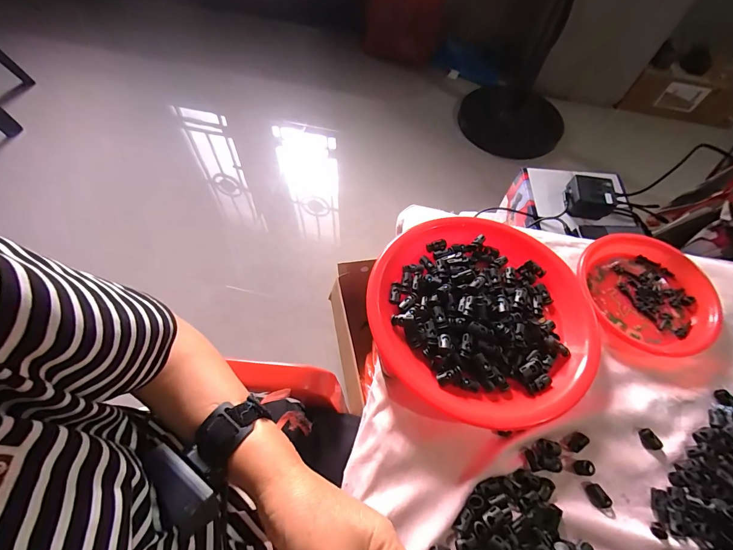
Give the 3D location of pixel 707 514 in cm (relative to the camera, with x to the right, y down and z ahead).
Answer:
(31.6, 22.3, 31.2)

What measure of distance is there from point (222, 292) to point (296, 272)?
21.2 centimetres

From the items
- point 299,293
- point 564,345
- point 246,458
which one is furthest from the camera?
point 299,293

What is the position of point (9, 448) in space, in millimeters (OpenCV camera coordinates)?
(-180, 88, 170)

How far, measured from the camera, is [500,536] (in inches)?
11.83

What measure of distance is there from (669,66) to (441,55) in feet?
2.610

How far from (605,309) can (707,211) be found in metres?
0.478

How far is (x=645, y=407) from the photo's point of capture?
0.368 m

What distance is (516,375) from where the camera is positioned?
0.361 meters

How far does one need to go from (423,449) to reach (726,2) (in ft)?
5.297

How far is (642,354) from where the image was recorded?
399 millimetres

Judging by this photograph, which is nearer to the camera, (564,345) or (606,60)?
(564,345)

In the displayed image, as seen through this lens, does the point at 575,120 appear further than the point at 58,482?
Yes

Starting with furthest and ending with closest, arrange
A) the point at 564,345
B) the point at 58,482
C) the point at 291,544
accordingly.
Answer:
the point at 564,345 → the point at 291,544 → the point at 58,482

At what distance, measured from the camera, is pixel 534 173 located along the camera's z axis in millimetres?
728

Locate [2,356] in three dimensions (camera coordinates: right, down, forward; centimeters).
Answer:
(-17.8, 4.0, 16.5)

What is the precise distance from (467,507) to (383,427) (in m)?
0.104

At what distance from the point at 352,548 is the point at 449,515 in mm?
131

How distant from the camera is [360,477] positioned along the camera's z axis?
337 millimetres

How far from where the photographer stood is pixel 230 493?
12.55 inches

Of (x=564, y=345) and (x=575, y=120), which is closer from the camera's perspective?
(x=564, y=345)

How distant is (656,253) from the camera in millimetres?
453

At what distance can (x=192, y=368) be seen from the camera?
0.302 m
